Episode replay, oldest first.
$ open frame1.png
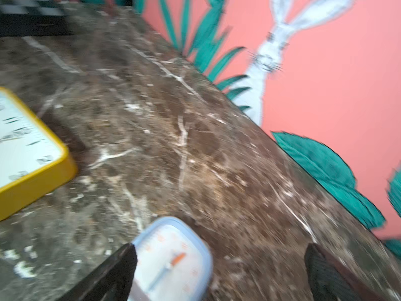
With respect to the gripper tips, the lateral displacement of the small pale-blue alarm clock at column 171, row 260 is 5.6 cm left.
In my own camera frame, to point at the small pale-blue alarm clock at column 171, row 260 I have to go down.
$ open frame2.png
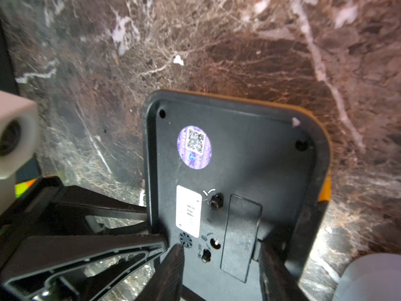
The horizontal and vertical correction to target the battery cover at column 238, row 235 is 1.1 cm right and 0.5 cm up.
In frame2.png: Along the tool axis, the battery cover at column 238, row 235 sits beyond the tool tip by 0.6 cm.
